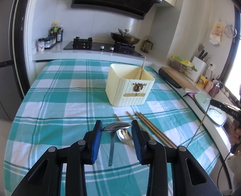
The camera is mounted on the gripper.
The spot at (89, 163) and the checked desk at (59, 103) are 0.335 meters apart.
From the look of it, the checked desk at (59, 103) is 0.328 meters from the camera.
Checking the spot at (102, 142) against the spot at (179, 117), the one with less depth is the spot at (102, 142).
The distance from the spot at (91, 155) to the spot at (102, 142) is 0.221 meters.
